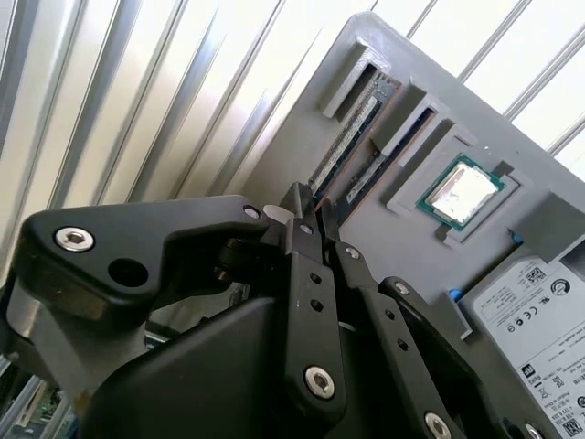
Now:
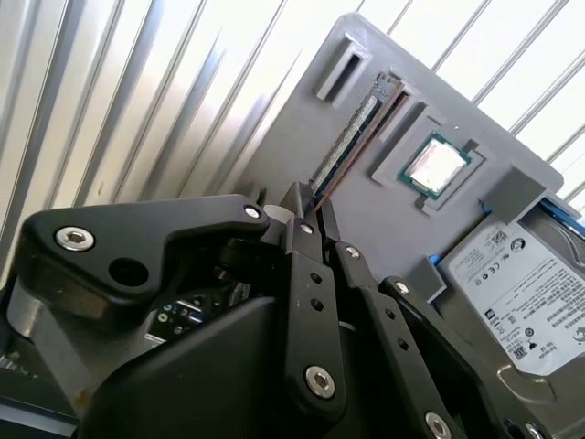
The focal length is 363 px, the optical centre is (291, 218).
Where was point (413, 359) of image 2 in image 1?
on the gripper
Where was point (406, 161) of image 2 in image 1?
[427, 188]
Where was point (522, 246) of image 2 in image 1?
[566, 289]
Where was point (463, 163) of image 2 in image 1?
[495, 190]
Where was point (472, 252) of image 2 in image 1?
[501, 291]
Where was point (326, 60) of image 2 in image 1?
[334, 69]
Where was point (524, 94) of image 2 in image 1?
[567, 109]
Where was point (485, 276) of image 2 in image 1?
[520, 322]
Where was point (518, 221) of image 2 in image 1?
[561, 260]
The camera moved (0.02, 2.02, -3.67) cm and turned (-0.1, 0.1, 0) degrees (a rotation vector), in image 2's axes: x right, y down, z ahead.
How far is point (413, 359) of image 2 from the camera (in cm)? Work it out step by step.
In image 1: it moves with the camera, so can't triangulate
Depth ≈ 7.9 cm
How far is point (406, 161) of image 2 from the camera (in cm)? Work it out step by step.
In image 1: (427, 188)
Lens distortion: small
Corrected for the turn = (427, 188) rotated by (0.1, -0.1, 0) degrees = (426, 187)
Parallax in y = 187 - 161 = 26 px
Pixels from centre = 187 - 218 = -31 px
Depth = (focal length · move down - pixels from centre · move ahead) / parallax = (363 · 2.02 - (-31) · (-3.67)) / 26 = (733.26 - 113.77) / 26 = 619.49 / 26 = 23.8 cm
